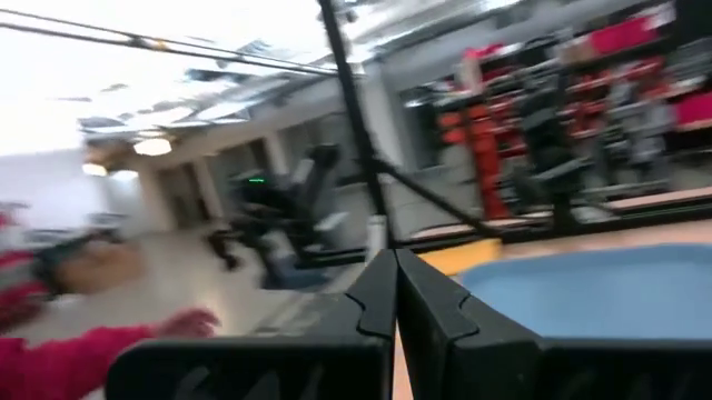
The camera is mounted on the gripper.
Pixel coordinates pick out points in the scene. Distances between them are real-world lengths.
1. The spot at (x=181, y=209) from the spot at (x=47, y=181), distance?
approx. 152.8 cm
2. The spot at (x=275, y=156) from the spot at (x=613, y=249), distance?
approx. 505.0 cm
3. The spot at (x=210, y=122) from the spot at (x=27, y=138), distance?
approx. 203.2 cm
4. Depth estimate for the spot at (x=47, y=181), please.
approx. 422.3 cm
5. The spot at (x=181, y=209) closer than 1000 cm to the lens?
yes
